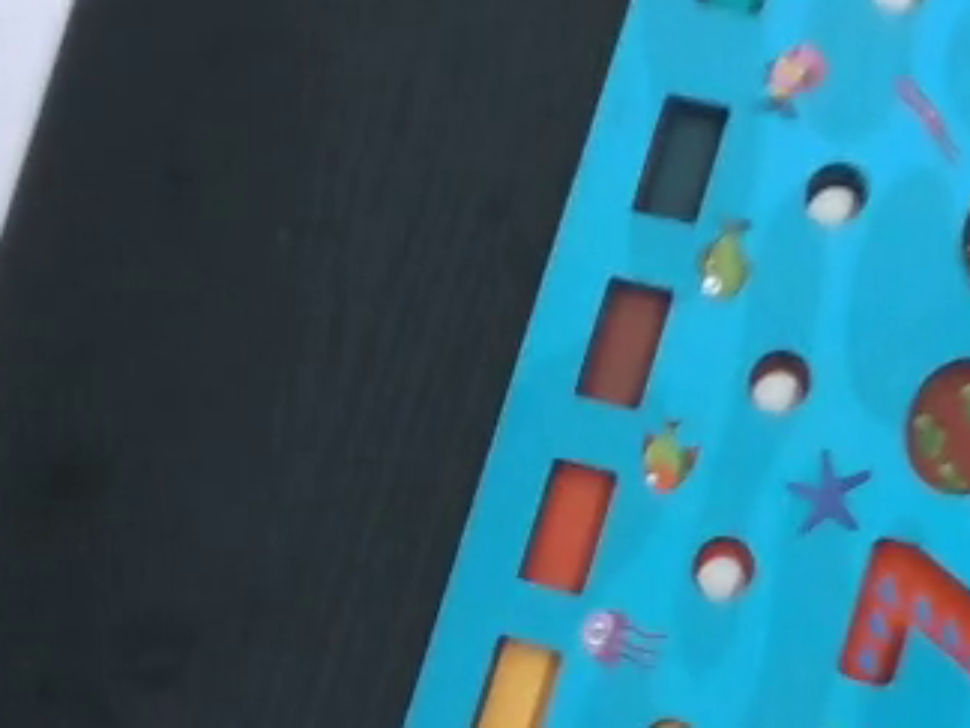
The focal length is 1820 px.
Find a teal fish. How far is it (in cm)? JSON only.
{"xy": [723, 262], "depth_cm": 35.5}
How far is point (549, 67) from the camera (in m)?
0.376
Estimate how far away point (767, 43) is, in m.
0.363
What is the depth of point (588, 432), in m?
0.354
